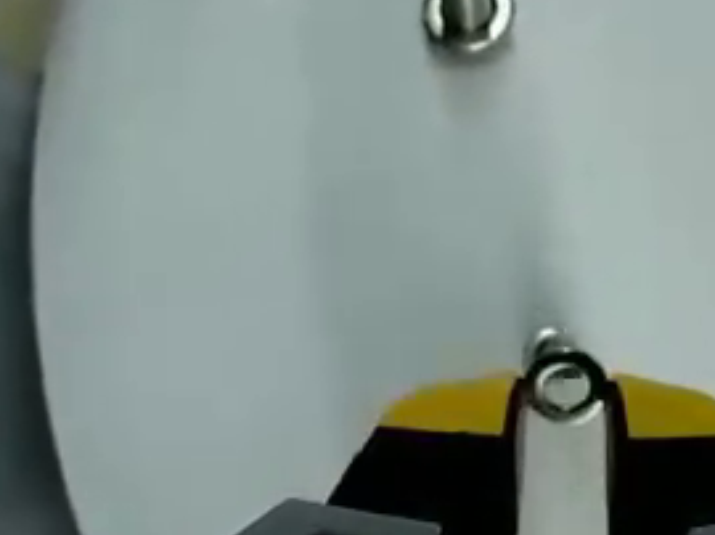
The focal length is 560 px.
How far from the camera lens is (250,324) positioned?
222mm

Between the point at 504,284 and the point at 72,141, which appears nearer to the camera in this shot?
the point at 504,284

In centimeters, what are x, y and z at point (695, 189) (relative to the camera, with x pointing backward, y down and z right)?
(-18.0, -2.6, 12.4)

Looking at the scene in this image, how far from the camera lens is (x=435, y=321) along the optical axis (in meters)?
0.202

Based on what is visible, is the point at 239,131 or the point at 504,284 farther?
the point at 239,131

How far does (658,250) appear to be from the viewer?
0.183 meters

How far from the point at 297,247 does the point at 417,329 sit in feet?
0.182

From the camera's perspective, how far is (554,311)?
0.191 m

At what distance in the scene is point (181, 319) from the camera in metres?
0.231

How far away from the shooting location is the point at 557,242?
0.633 feet

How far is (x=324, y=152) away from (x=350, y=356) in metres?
0.079

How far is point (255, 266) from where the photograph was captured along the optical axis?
22.3 centimetres

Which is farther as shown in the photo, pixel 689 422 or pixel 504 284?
pixel 504 284

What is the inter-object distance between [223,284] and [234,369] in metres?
0.034

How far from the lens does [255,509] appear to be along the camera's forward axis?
0.704 feet

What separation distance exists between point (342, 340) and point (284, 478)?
6.2cm

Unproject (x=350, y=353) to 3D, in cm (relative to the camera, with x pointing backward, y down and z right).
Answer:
(-20.9, 3.2, -0.4)
